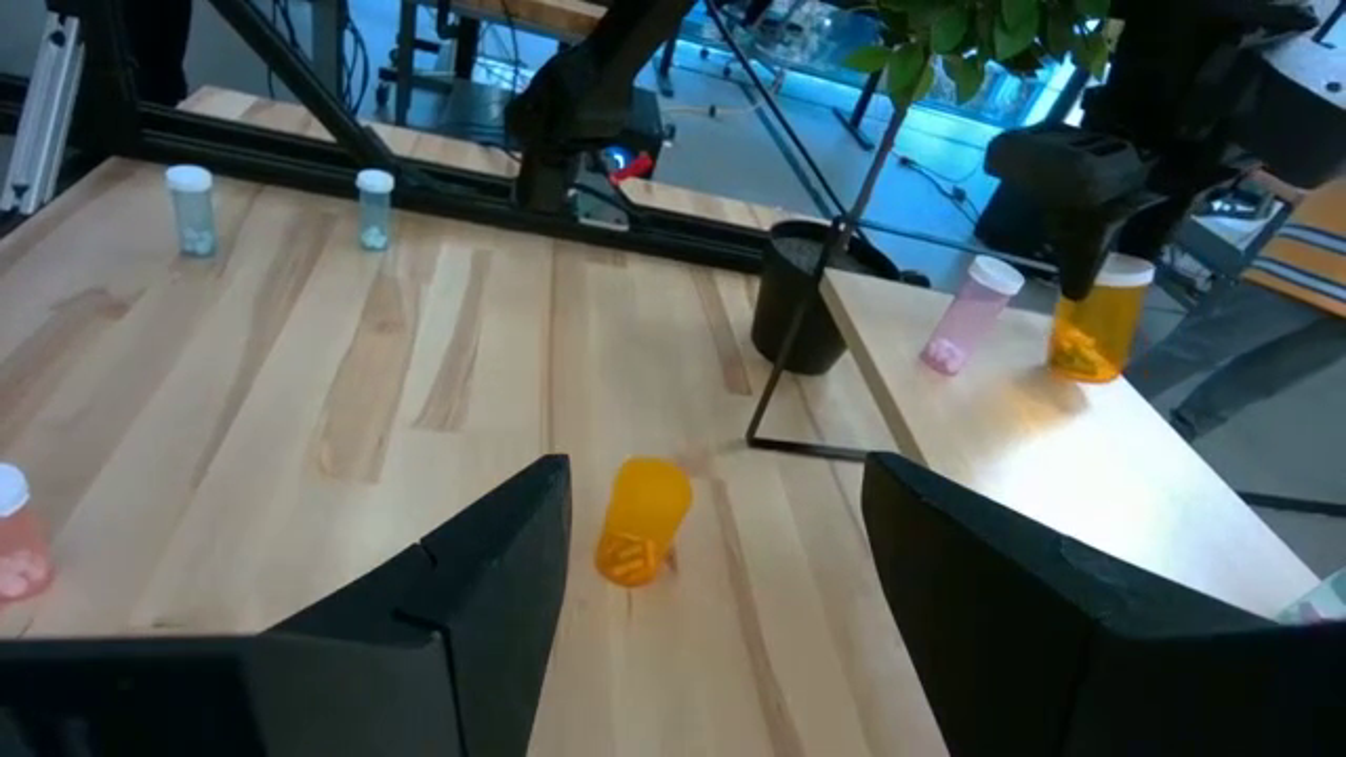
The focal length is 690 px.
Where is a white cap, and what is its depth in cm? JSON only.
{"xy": [993, 272], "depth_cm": 34.2}
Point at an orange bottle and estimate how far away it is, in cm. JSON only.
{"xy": [653, 486], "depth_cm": 36.5}
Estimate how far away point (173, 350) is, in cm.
42.7
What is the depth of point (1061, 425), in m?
0.363
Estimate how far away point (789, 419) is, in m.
0.548
